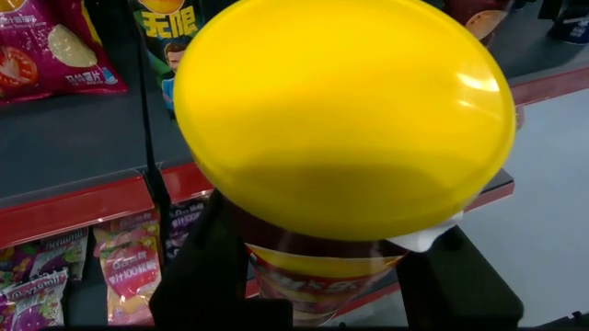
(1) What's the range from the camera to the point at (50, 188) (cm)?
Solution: Its depth is about 29.7 cm.
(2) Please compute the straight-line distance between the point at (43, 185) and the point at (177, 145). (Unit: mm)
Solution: It's about 134 mm.
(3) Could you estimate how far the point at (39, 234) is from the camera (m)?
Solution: Roughly 0.305 m from the viewpoint.
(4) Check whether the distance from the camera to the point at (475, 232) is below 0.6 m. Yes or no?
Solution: No
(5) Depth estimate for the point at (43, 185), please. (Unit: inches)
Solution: I'd estimate 11.8 in.
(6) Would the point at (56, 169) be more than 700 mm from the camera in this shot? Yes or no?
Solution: No
